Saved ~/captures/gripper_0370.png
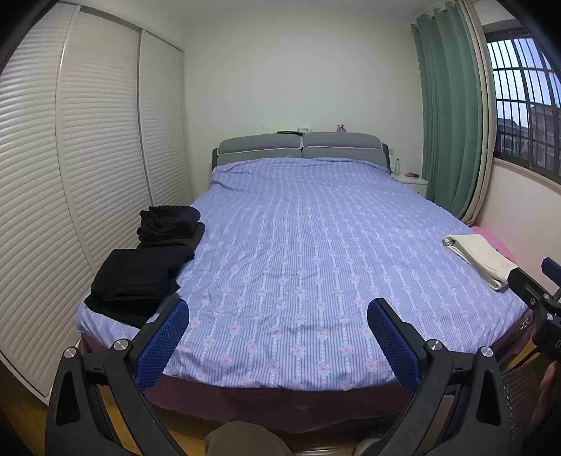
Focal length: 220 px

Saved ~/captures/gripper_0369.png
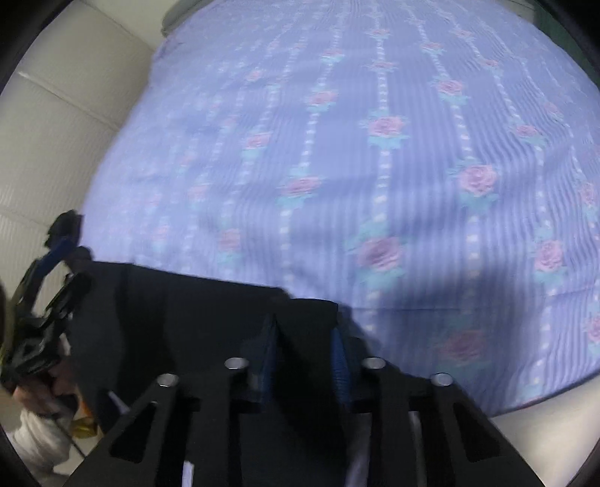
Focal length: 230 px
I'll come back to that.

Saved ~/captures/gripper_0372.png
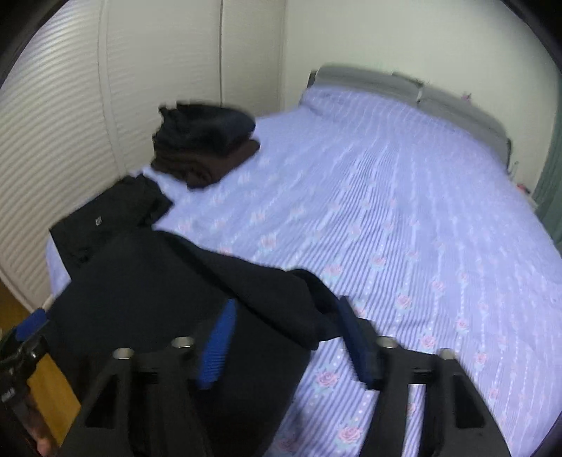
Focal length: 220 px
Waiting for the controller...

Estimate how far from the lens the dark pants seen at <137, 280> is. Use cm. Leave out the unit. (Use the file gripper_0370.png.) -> 50.6
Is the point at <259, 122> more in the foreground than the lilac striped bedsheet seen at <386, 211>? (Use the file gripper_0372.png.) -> No
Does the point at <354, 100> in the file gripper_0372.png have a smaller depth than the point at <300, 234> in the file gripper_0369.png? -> No
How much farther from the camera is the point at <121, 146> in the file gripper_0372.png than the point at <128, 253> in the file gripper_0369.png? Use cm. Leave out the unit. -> 56.6
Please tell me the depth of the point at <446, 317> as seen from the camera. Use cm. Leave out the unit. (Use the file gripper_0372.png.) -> 22.5
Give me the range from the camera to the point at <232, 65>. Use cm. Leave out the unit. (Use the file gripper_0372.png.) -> 122.2
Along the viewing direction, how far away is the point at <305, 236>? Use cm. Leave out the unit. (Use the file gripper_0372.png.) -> 33.1
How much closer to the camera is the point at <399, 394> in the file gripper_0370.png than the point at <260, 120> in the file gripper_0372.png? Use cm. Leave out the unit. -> 49.3
